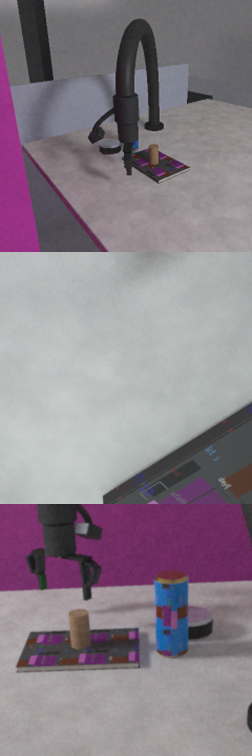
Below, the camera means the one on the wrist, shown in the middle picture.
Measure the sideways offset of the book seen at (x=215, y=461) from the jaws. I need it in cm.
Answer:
Right 5 centimetres
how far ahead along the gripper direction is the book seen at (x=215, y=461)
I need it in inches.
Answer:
2 inches
